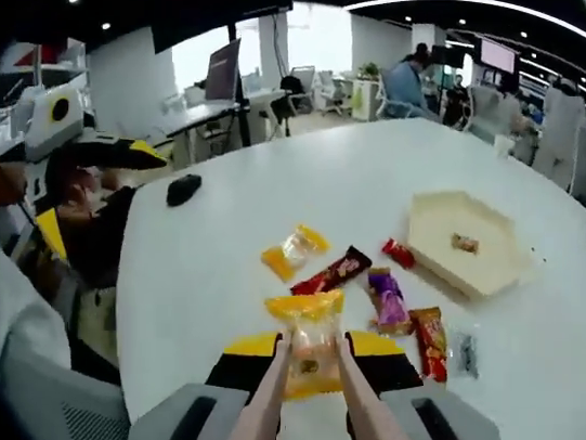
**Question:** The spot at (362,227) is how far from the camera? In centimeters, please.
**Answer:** It's about 32.2 centimetres away.

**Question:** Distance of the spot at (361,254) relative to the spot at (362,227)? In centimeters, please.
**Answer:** Approximately 6.8 centimetres.

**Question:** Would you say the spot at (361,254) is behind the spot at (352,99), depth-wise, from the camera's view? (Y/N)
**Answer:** N.

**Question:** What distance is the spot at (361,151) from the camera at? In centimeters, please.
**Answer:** Maybe 55.1 centimetres.

